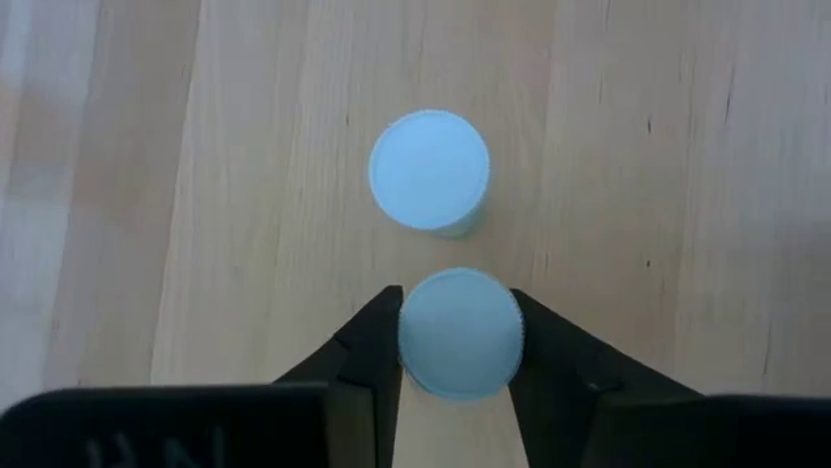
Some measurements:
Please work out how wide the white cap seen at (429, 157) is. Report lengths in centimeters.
Roughly 2.6 centimeters.
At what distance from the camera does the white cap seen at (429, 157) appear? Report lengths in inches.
Approximately 3.6 inches.
